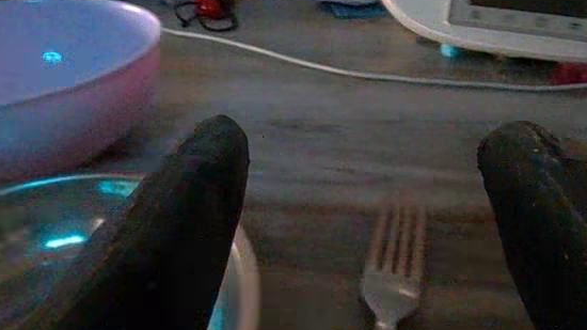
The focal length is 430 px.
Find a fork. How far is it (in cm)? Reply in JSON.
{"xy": [392, 286], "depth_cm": 16.7}
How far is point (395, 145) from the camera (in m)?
0.251
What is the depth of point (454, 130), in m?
0.269
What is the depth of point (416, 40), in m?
0.395
